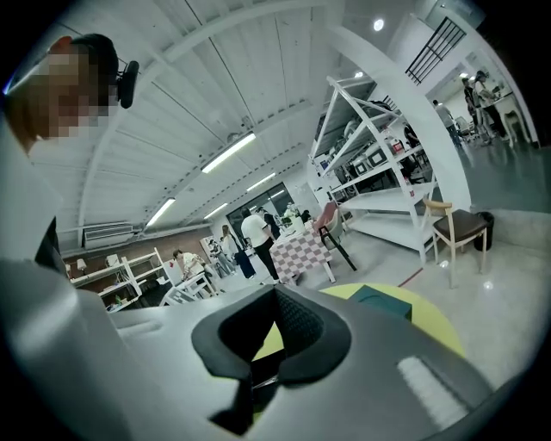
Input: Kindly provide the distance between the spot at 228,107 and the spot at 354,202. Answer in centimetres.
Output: roughly 260.6 cm
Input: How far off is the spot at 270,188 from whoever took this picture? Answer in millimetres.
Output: Around 4290 mm.
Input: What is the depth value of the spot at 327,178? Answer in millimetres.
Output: That's 5386 mm.
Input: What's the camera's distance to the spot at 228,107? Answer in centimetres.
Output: About 151.5 cm.
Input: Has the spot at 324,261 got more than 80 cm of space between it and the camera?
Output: yes
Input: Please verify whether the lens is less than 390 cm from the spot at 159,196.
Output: yes
